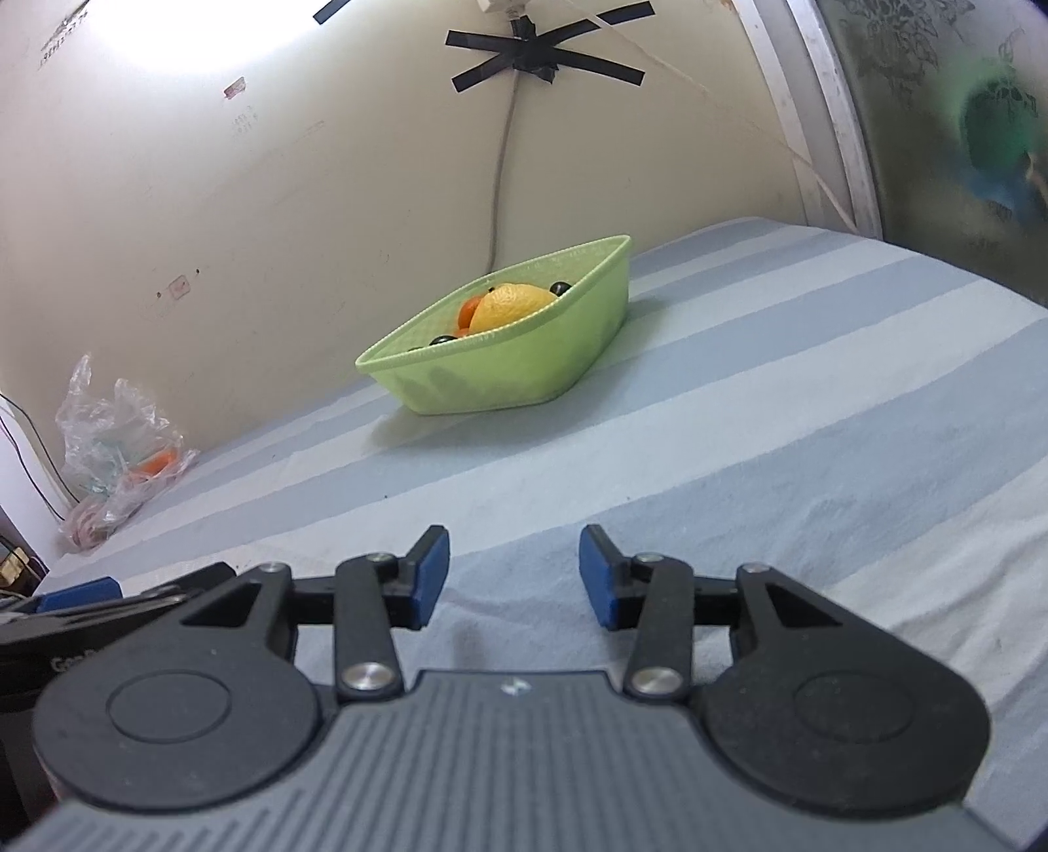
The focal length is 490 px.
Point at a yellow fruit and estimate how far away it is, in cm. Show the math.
Pixel: (511, 305)
Endpoints: (472, 317), (547, 289)
Span in the image = sqrt((547 - 472)^2 + (317 - 289)^2) = 80 px
Actual span: about 4.7 cm
Depth = focal length * actual span / span in the image = 490 * 4.7 / 80 = 28.8 cm
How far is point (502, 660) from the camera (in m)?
0.145
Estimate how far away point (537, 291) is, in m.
0.279
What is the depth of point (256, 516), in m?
0.318
